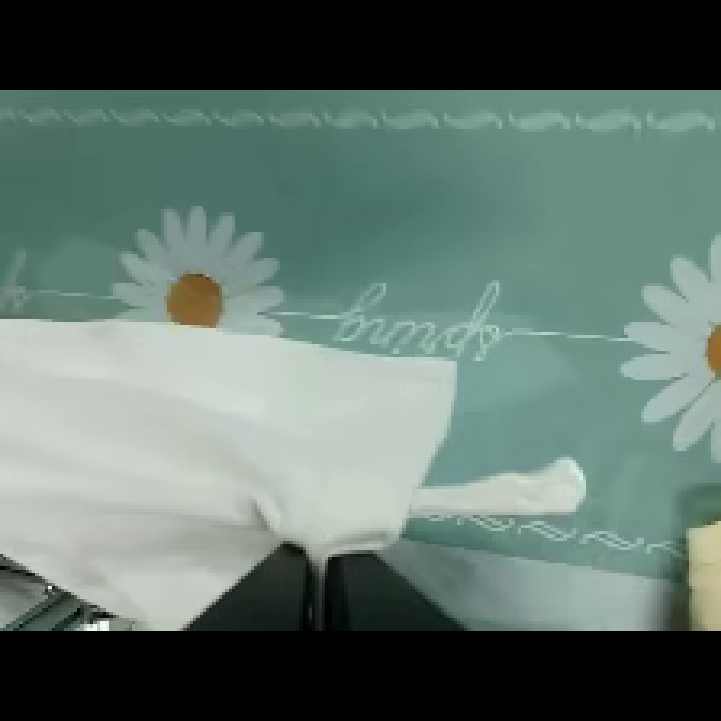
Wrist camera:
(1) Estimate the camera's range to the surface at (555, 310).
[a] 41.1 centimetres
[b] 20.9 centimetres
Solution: a
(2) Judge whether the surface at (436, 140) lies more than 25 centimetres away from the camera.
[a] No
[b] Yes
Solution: b
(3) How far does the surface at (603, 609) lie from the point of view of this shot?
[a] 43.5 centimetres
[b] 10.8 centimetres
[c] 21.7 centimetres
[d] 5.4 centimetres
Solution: a
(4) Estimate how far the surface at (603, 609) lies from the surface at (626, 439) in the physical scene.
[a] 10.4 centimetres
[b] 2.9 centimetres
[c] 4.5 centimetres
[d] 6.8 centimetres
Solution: a
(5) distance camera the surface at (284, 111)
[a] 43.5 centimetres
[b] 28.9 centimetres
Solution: a
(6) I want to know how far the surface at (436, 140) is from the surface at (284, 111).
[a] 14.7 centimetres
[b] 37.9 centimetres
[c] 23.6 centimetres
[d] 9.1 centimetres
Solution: d
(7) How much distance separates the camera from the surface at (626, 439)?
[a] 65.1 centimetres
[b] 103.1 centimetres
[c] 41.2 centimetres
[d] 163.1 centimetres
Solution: c
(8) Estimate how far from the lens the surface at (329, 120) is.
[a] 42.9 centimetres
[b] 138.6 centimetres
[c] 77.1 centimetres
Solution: a
